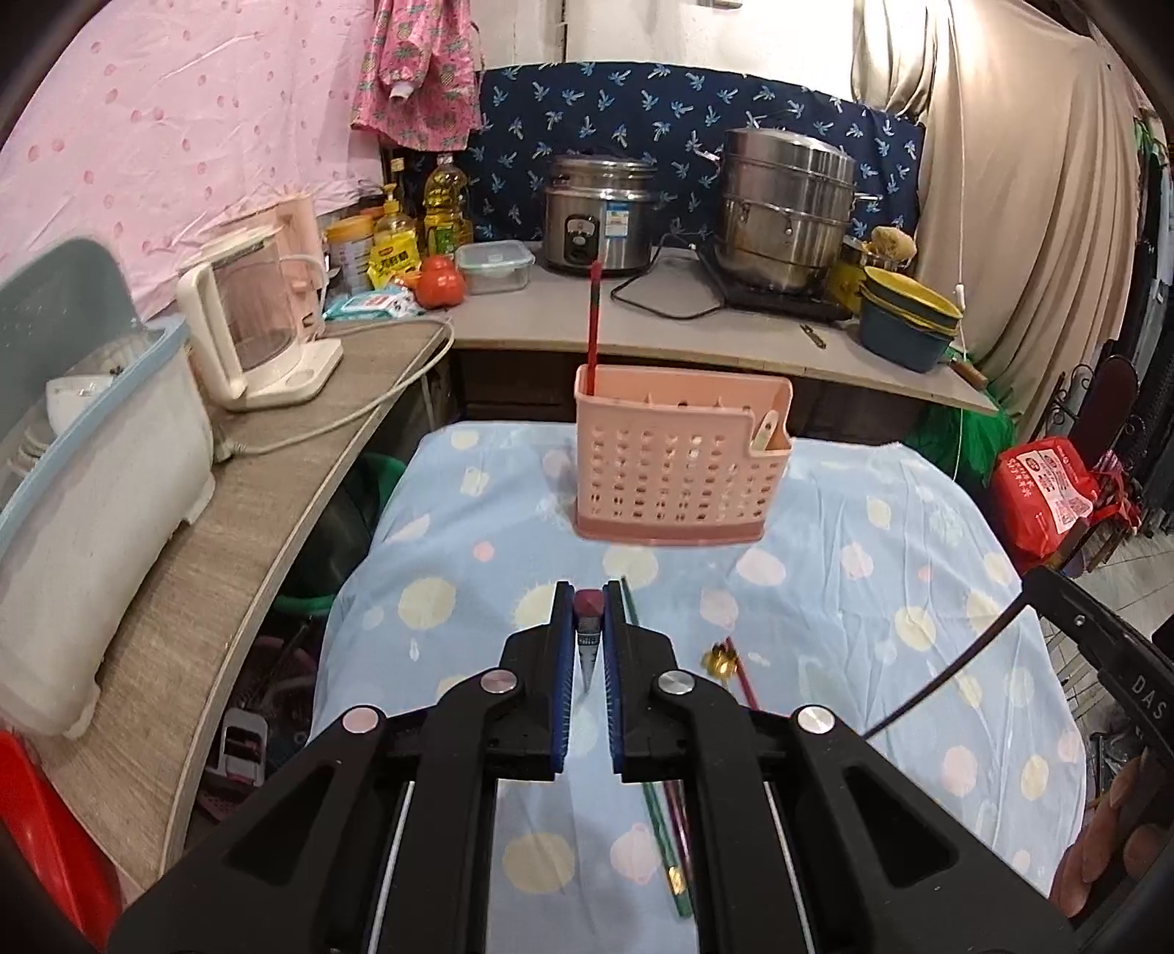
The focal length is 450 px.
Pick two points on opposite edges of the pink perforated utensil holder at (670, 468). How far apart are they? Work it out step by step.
Actual size ≈ 15.7 cm
Opposite edges: (677, 544), (686, 371)
Size in pixels = √((686 − 677)² + (544 − 371)²) = 173 px
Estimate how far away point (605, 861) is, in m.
0.210
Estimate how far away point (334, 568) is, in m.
0.586
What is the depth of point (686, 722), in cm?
6.6
